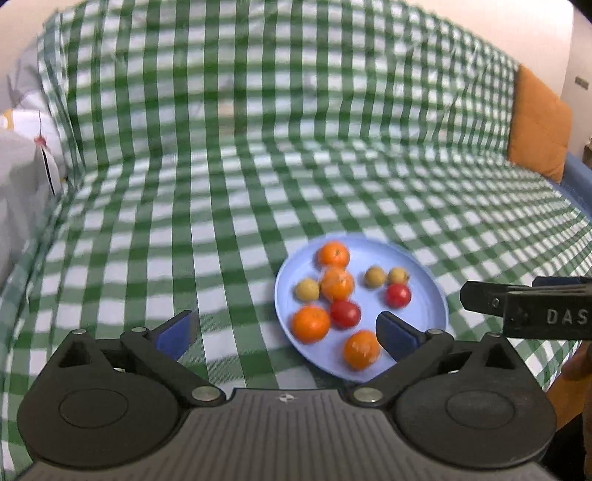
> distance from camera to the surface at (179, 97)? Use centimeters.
46.9 cm
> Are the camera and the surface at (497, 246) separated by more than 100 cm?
No
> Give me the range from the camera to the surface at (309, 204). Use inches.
17.3 in
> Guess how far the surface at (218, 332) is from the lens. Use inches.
10.6 in
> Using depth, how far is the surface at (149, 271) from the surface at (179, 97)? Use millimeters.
371 mm
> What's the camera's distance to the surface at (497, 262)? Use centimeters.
37.8 cm
